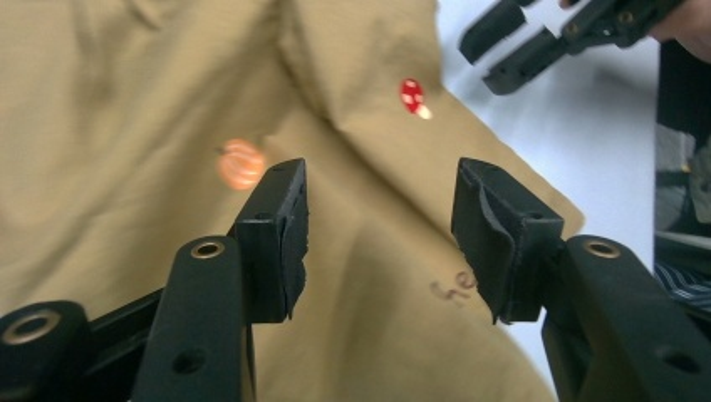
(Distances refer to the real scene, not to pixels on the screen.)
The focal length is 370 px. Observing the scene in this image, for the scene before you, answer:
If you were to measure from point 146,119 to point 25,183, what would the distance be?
78 mm

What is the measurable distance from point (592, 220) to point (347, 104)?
160 millimetres

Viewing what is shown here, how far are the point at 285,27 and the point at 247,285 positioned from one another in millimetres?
155

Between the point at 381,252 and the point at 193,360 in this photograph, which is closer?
the point at 193,360

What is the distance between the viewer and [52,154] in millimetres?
179

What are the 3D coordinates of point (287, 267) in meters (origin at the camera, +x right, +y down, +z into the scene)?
(-0.015, 0.015, 0.082)

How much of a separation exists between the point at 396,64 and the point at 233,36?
3.50 inches

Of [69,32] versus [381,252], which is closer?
[381,252]

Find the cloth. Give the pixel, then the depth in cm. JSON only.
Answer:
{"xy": [126, 82], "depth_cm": 20.8}

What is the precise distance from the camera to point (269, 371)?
0.148m

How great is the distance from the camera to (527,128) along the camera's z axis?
246 mm

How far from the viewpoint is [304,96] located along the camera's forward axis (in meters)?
0.209

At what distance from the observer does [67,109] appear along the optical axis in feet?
0.631

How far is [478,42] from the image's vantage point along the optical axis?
0.231 m

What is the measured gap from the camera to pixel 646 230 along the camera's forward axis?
0.218 m

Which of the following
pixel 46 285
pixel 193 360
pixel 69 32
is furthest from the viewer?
pixel 69 32

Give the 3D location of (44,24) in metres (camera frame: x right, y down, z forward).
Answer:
(-0.165, -0.094, 0.191)

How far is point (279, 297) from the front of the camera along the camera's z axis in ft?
0.266
